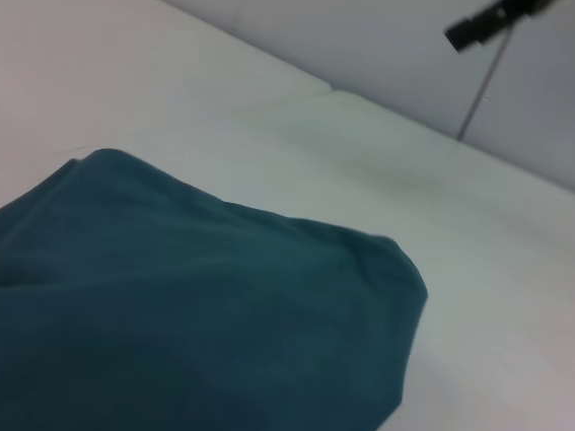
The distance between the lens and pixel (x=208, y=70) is 76 cm.
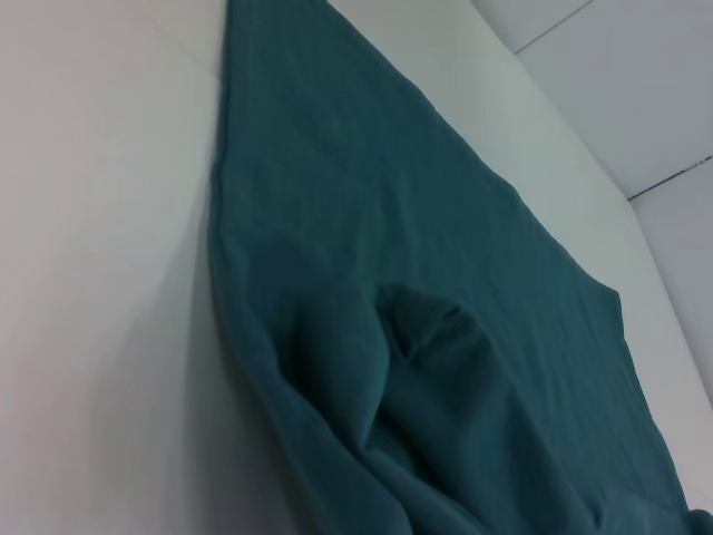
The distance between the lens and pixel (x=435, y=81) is 60 cm.
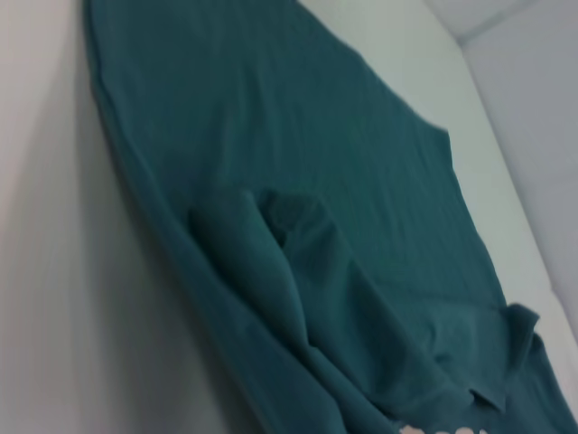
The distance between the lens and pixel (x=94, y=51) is 27 cm.
